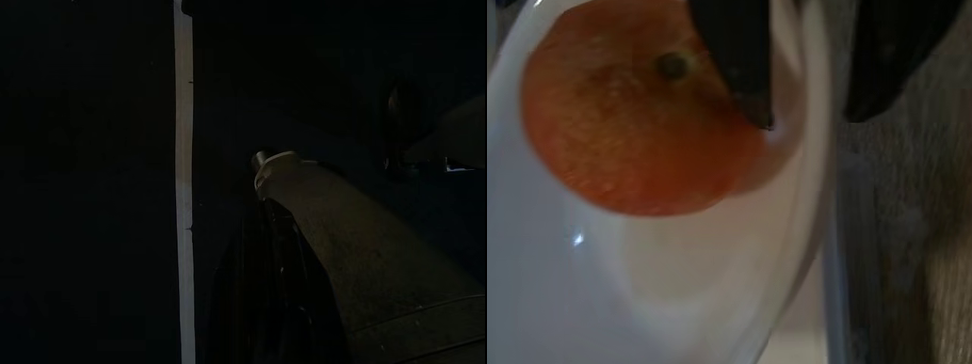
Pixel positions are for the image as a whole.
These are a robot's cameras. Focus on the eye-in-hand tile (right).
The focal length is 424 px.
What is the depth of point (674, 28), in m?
0.10
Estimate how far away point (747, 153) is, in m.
0.11
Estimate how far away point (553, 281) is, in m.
0.18
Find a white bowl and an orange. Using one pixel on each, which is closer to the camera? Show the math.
White bowl: at (641, 291), depth ≈ 16.1 cm
Orange: at (624, 120), depth ≈ 9.9 cm
Compare the depths: 9.9 < 16.1
Closer to the camera: orange
